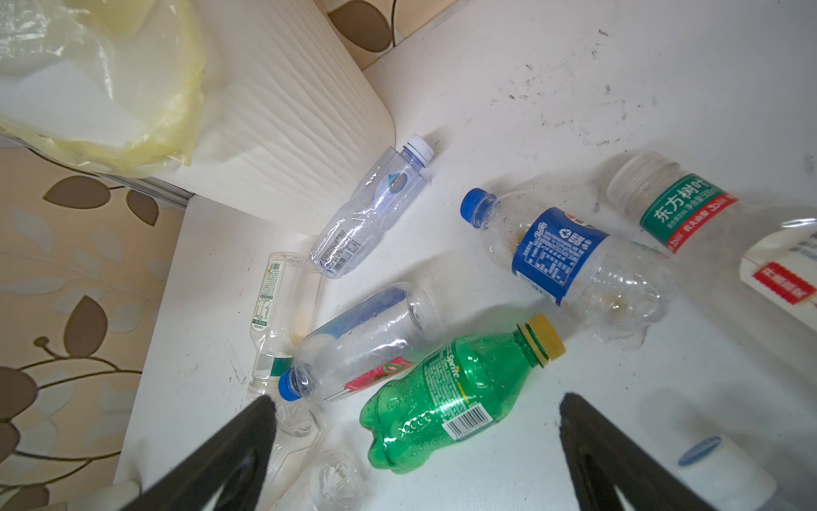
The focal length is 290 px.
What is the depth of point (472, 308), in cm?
27.0
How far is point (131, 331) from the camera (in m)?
0.62
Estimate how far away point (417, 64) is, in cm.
42.4
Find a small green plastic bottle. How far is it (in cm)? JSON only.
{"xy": [446, 398], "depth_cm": 19.9}
